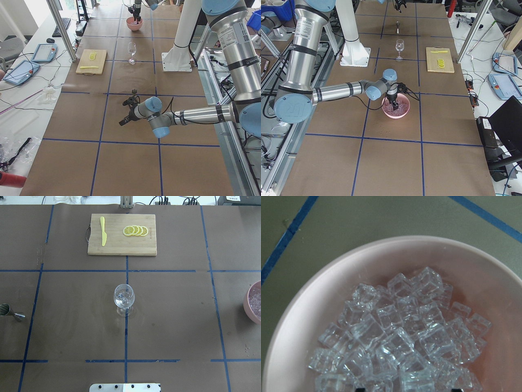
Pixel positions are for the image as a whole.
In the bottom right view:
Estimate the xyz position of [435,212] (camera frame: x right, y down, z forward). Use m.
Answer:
(0.053, -0.098, 0.229)

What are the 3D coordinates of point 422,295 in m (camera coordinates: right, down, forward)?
(0.029, 0.002, 0.179)

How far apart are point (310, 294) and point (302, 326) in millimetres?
29

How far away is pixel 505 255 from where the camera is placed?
23.4 centimetres

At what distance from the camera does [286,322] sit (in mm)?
135

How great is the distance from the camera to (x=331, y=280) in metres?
0.153

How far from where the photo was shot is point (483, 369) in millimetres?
185

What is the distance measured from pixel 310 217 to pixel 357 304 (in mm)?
124

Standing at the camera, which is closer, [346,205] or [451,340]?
[451,340]

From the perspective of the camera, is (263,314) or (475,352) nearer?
(475,352)

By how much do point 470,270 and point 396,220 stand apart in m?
0.117

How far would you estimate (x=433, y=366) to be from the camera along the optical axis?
0.172 metres

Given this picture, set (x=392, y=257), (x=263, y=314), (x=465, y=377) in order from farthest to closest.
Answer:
1. (x=263, y=314)
2. (x=465, y=377)
3. (x=392, y=257)

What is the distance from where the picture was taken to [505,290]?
0.142 metres

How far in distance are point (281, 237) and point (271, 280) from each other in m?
0.051

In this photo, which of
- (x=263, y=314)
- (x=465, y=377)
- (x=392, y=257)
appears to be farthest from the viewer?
(x=263, y=314)

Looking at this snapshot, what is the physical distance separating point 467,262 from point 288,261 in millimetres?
193

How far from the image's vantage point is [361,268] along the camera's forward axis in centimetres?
16.1

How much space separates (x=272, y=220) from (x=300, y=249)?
46 mm

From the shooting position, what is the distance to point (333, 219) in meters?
0.221

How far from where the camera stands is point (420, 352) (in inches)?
6.87

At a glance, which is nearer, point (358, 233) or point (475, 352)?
point (475, 352)

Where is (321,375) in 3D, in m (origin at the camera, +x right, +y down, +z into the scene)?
(-0.063, 0.073, 0.169)
